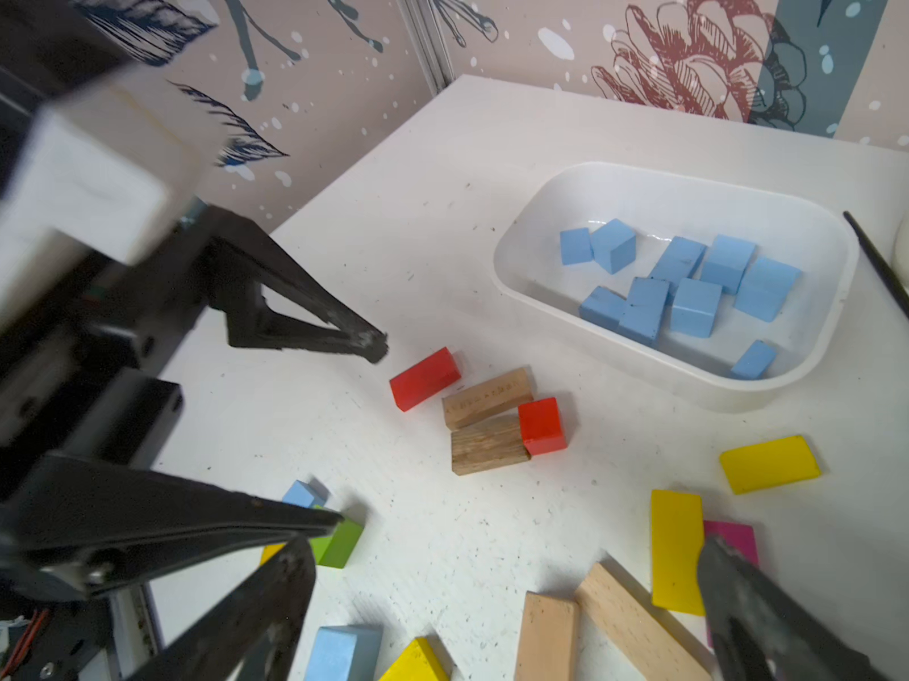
**Question:** Project the fingertip-to-white tray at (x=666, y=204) vector onto the approach axis: how long is it? Reply in plain English.
**Answer:** The white tray is 11.8 in ahead.

**Question:** Left or right of the claw is the yellow block at (x=677, y=509)? Reply in plain English.
**Answer:** Right for the yellow block at (x=677, y=509).

**Question:** Lining up with the white tray — what's the left/right and up/down move for the gripper? Reply in plain English.
**Answer:** I'd say 5.6 in right and 1.3 in up.

